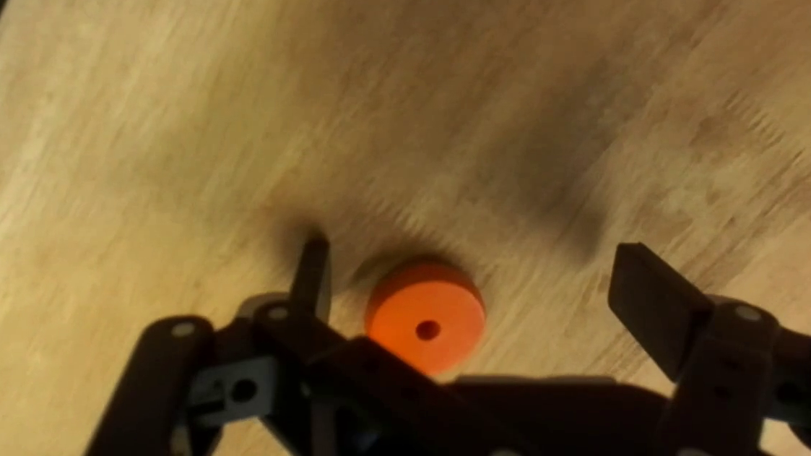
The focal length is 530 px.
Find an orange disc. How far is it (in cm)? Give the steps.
Pixel: (424, 316)
Opposite edges: (381, 282), (475, 344)
Size in the image = sqrt((475 - 381)^2 + (344 - 282)^2) = 113 px
Actual size ≈ 3.5 cm
Distance from the camera = focal length * actual size / size in the image = 530 * 3.5 / 113 = 16.4 cm
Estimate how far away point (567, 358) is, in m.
0.18
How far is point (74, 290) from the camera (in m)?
0.15
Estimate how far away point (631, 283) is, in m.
0.15
